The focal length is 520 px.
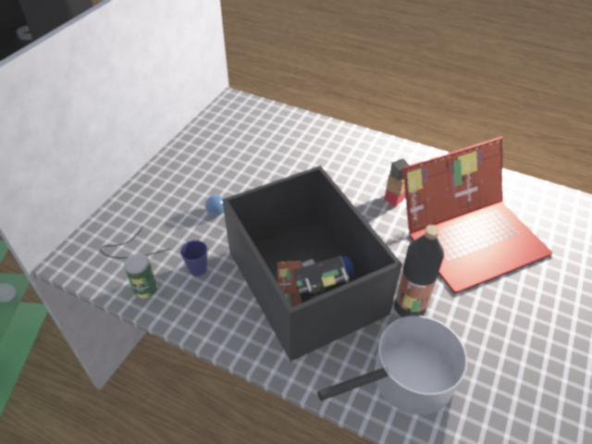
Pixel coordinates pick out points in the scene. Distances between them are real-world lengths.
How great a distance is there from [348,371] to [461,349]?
0.904ft

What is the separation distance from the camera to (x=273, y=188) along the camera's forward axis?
1.433 m

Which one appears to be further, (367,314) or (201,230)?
(201,230)

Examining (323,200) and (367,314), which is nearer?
(367,314)

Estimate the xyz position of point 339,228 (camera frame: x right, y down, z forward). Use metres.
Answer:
(0.125, 0.017, 1.477)

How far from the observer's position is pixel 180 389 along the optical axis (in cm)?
204.0

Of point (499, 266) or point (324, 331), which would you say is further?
point (499, 266)

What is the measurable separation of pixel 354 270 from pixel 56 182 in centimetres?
87.8

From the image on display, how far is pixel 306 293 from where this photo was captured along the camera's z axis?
1.228 m

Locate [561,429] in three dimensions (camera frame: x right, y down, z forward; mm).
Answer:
(606, 475, 1192)

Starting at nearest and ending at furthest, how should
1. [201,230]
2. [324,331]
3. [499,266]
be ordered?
[324,331], [499,266], [201,230]

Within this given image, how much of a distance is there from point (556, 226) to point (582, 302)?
28.2 cm

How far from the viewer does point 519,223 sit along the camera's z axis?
1611 mm

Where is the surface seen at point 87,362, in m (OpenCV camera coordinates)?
(-0.759, 0.510, 1.897)

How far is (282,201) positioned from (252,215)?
0.319 feet

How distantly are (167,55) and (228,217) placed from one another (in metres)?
0.677

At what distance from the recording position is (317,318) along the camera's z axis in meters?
1.220

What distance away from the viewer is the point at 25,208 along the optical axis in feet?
4.588

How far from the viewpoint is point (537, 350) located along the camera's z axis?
1.329 metres

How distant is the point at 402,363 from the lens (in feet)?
4.262

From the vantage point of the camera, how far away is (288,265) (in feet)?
4.379

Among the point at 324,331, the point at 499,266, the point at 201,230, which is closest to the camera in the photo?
the point at 324,331

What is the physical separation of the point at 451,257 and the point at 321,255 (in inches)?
14.93
